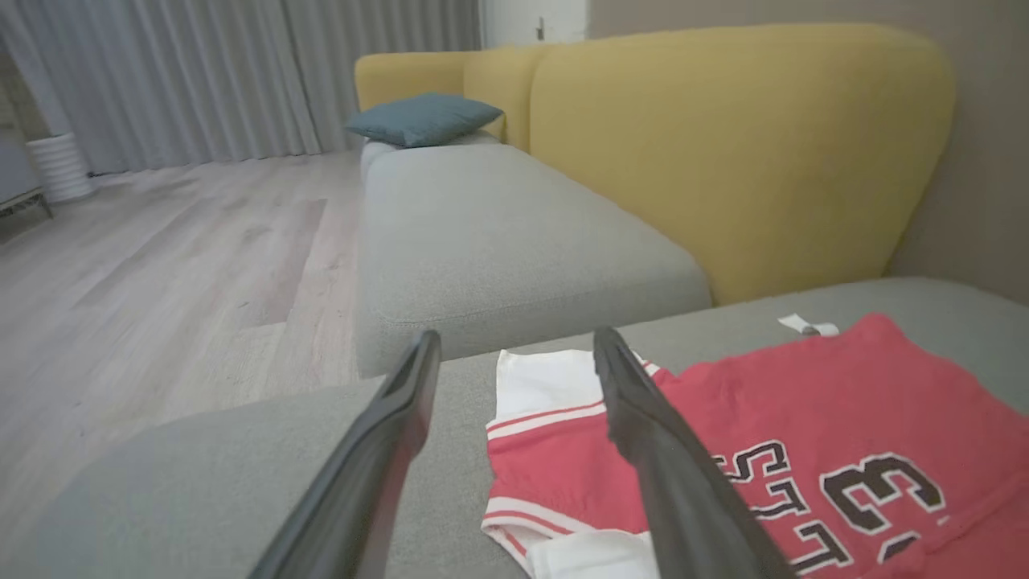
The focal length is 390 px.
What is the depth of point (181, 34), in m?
2.585
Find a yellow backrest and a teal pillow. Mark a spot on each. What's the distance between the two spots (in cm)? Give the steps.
Yellow backrest: pixel (756, 133), depth: about 56.5 cm
Teal pillow: pixel (423, 121), depth: about 144.5 cm
Difference in the image plane: about 81.7 cm
Depth difference = 144.5 - 56.5 = 88.0 cm
Total distance = sqrt(difference in the image plane^2 + depth difference^2) = sqrt(81.7^2 + 88.0^2) = 120.1 cm
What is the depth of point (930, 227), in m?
0.622
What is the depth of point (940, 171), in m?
0.596
